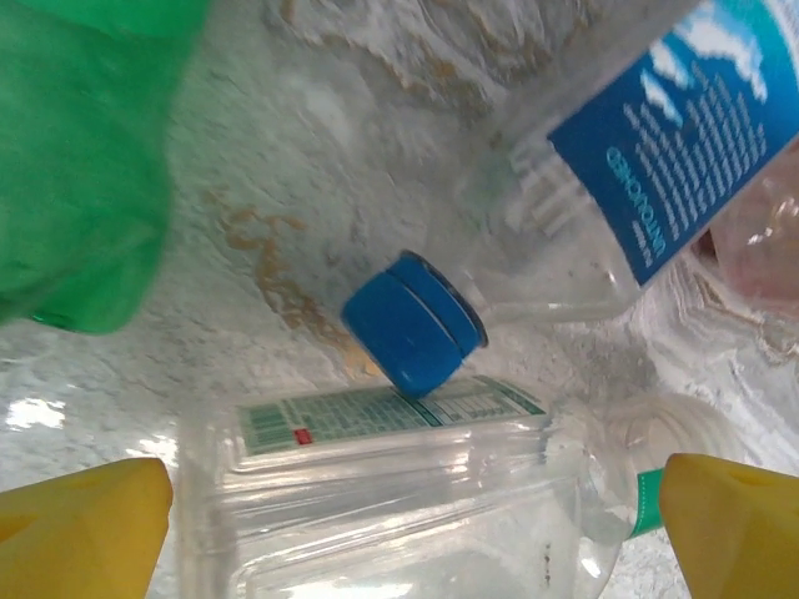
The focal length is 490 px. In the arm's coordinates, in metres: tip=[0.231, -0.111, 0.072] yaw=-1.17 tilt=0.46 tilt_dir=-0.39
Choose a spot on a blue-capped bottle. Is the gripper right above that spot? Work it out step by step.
Blue-capped bottle: at (412, 322)
Going straight down, the gripper lands at: (399, 465)
Offset right in the image ≈ 0.005 m
Offset up in the image ≈ 0.028 m
Image right, in the arm's axes = (cos(yaw), sin(yaw)) = (cos(-1.17), sin(-1.17)) = (0.390, -0.921)
Image up, in the arm's axes = (-sin(yaw), cos(yaw)) = (0.921, 0.390)
Move = offset right * image right + offset up * image up = 0.005 * (0.390, -0.921) + 0.028 * (0.921, 0.390) = (0.028, 0.006) m
Target = tip + move = (0.231, -0.111) + (0.028, 0.006) = (0.259, -0.105) m
Length of the move = sqrt(0.028^2 + 0.006^2) = 0.029 m
Lined up (within 0.02 m)? 0.029 >= 0.02, so no
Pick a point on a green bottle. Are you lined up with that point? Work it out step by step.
Green bottle: at (88, 150)
Going straight down, the gripper lands at: (399, 465)
Offset right in the image ≈ -0.063 m
Offset up in the image ≈ 0.067 m
Image right, in the arm's axes = (cos(yaw), sin(yaw)) = (cos(-1.17), sin(-1.17)) = (0.390, -0.921)
Image up, in the arm's axes = (-sin(yaw), cos(yaw)) = (0.921, 0.390)
Move = offset right * image right + offset up * image up = -0.063 * (0.390, -0.921) + 0.067 * (0.921, 0.390) = (0.037, 0.084) m
Target = tip + move = (0.231, -0.111) + (0.037, 0.084) = (0.268, -0.027) m
Length of the move = sqrt(0.037^2 + 0.084^2) = 0.092 m
Lined up (within 0.02 m)? 0.092 >= 0.02, so no
